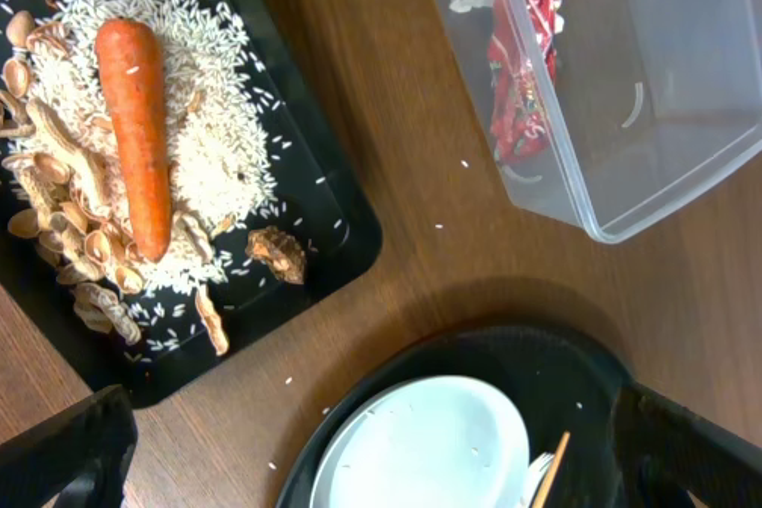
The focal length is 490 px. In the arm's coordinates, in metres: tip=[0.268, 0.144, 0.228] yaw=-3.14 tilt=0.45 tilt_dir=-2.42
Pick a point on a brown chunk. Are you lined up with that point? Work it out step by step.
Brown chunk: at (275, 250)
Spot straight below the gripper: (247, 231)
Offset right in the picture ~ 0.015 m
Offset up in the picture ~ -0.011 m
Picture right, in the arm's axes = (cos(yaw), sin(yaw)) = (cos(-3.14), sin(-3.14)) = (-1.000, -0.002)
Picture up, in the arm's axes = (-sin(yaw), cos(yaw)) = (0.002, -1.000)
Move = offset right * picture right + offset up * picture up = 0.015 * (-1.000, -0.002) + (-0.011) * (0.002, -1.000) = (-0.015, 0.011) m
Target = tip + move = (0.268, 0.144) + (-0.015, 0.011) = (0.253, 0.155) m
Length of the move = sqrt((-0.015)**2 + 0.011**2) = 0.019 m
Lined up (within 0.02 m)? 0.019 < 0.02, so yes
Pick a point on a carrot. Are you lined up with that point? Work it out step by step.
Carrot: at (127, 46)
Spot straight below the gripper: (247, 231)
Offset right in the picture ~ -0.060 m
Offset up in the picture ~ 0.102 m
Picture right, in the arm's axes = (cos(yaw), sin(yaw)) = (cos(-3.14), sin(-3.14)) = (-1.000, -0.002)
Picture up, in the arm's axes = (-sin(yaw), cos(yaw)) = (0.002, -1.000)
Move = offset right * picture right + offset up * picture up = -0.060 * (-1.000, -0.002) + 0.102 * (0.002, -1.000) = (0.060, -0.102) m
Target = tip + move = (0.268, 0.144) + (0.060, -0.102) = (0.328, 0.042) m
Length of the move = sqrt(0.060**2 + (-0.102)**2) = 0.118 m
Lined up (within 0.02 m)? 0.118 >= 0.02, so no
